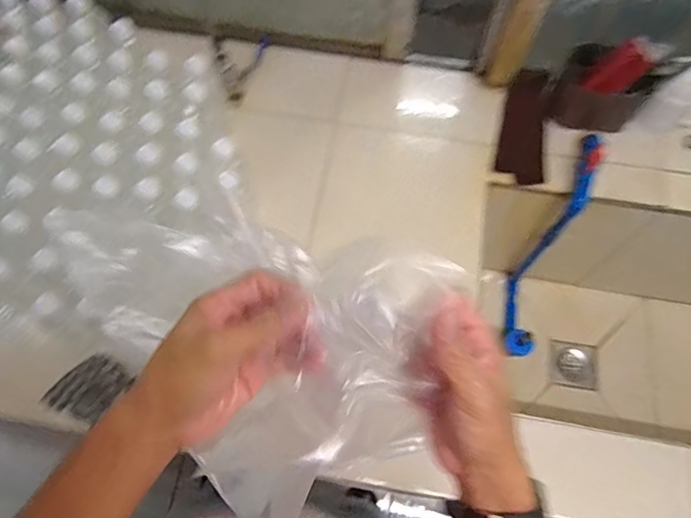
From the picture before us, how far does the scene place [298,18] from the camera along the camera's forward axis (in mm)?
950

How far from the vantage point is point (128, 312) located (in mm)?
450

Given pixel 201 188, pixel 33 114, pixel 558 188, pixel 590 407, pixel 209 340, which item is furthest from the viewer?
pixel 590 407

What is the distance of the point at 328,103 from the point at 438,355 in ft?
2.404

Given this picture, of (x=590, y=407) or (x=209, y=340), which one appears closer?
(x=209, y=340)

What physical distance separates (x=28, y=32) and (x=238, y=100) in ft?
1.139

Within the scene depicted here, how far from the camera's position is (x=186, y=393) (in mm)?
310

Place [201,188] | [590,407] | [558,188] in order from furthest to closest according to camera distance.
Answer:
[590,407]
[558,188]
[201,188]

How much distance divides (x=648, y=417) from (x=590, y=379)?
0.134m

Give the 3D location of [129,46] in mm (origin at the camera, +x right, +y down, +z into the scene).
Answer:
(-343, -336, 774)

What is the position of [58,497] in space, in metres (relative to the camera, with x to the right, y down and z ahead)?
(-0.177, 0.148, 0.302)

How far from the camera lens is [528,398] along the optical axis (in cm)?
111.9

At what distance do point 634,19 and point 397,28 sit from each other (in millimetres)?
404

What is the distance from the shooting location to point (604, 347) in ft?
3.770

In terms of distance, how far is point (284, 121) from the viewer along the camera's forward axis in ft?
2.988

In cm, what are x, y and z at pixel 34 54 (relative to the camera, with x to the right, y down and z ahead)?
(-49.4, -32.5, 77.5)

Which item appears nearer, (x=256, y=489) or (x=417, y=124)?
(x=256, y=489)

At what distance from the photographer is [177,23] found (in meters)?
0.920

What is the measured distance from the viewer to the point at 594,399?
1107 mm

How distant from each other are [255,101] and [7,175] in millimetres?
424

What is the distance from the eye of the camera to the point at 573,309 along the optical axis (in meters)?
1.187

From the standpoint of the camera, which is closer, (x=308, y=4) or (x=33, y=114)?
(x=33, y=114)

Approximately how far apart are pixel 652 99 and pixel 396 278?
0.846 m
